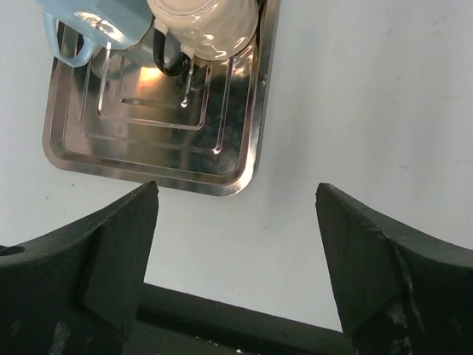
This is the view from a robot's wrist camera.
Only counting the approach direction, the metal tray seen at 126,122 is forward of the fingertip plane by 18.3 centimeters.
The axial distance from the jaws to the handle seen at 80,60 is 23.1 centimeters.
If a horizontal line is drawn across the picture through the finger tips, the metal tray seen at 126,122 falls above it.
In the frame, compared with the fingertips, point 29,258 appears lower.
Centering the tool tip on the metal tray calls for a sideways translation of 12.6 centimeters to the left.
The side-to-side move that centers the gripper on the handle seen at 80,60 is 17.6 centimeters to the left.
